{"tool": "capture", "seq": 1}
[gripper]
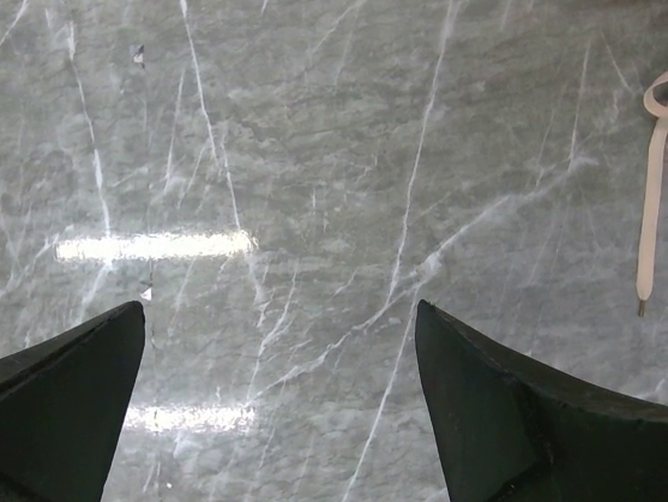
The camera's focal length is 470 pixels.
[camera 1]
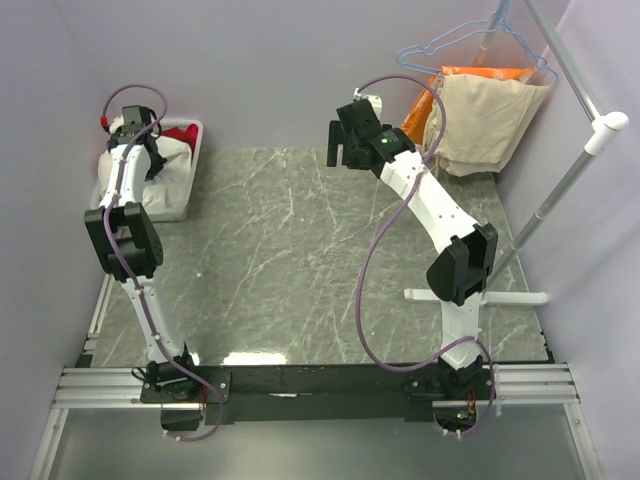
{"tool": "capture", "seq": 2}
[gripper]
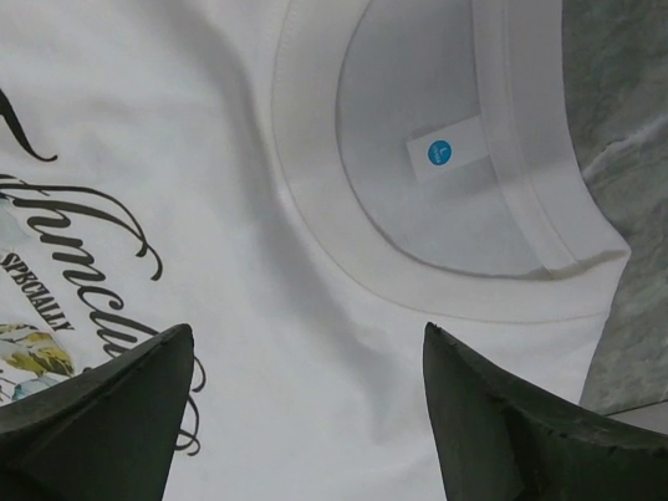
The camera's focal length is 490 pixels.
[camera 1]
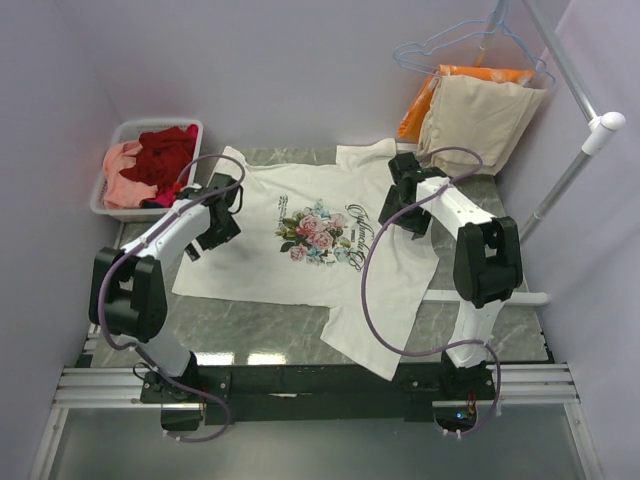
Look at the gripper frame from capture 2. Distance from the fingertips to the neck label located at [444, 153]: 86 millimetres.
